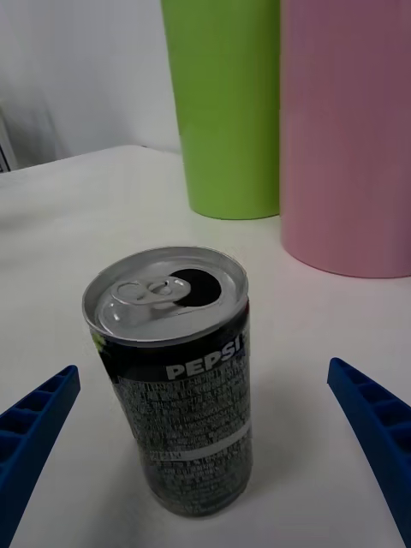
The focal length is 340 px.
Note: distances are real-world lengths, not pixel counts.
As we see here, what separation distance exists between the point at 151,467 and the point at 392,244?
23.4cm

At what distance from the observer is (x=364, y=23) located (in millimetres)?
192

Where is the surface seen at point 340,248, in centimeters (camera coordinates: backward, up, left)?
(-27.4, 2.3, -11.3)

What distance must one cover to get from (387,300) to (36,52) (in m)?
1.329

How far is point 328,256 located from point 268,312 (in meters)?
0.078

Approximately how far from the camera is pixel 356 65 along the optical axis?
0.673ft

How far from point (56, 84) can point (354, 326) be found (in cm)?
121.4

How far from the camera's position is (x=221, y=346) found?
0.094 meters

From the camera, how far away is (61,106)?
1134mm

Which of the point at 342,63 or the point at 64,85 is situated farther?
the point at 64,85

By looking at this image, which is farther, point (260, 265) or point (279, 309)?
point (260, 265)

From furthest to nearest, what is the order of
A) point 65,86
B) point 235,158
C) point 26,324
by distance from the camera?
point 65,86, point 235,158, point 26,324

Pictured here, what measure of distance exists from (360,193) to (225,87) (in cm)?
16.9

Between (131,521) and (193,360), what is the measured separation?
10.2 cm

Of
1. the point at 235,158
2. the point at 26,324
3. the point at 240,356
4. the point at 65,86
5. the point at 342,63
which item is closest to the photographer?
the point at 240,356

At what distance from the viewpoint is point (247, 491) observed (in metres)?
0.150

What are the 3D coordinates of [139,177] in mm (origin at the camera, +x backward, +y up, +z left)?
(-598, 176, 112)

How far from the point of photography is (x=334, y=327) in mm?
233

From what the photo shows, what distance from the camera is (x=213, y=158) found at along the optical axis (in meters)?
0.364

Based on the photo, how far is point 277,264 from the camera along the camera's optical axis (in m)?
0.310

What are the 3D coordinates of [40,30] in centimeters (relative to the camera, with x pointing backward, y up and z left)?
(-99.8, 73.9, 48.4)

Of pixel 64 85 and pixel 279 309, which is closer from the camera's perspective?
pixel 279 309

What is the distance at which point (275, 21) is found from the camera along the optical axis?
287 millimetres
